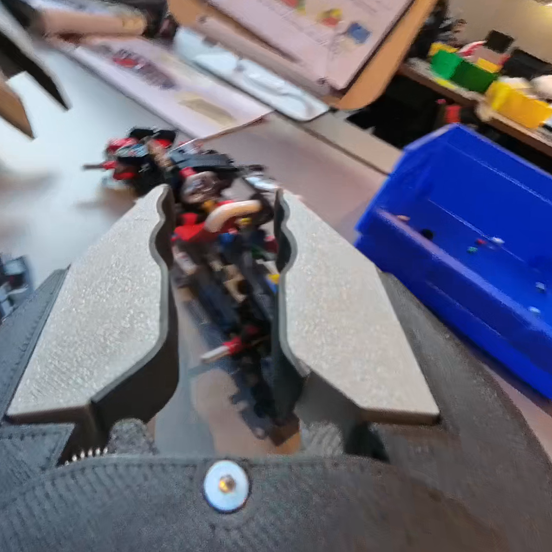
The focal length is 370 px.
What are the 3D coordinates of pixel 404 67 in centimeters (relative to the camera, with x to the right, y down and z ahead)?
(50.7, -85.5, 149.7)

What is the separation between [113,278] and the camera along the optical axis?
87 mm

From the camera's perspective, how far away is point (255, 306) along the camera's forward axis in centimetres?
18.6

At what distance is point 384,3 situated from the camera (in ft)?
1.630

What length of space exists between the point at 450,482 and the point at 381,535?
1.6 cm

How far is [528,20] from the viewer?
4726 mm

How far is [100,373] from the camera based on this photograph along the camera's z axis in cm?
6.7

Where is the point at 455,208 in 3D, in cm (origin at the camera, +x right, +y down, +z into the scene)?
(24.1, -10.1, 55.2)

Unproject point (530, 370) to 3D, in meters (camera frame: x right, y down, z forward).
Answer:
(0.188, 0.067, 0.328)

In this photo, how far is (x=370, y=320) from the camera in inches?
3.39

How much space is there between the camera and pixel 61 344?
0.071 meters

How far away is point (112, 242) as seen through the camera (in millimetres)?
97

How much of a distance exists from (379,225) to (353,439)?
0.271 m

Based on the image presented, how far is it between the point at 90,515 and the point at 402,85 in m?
1.929

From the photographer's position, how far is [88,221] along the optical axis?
0.754ft
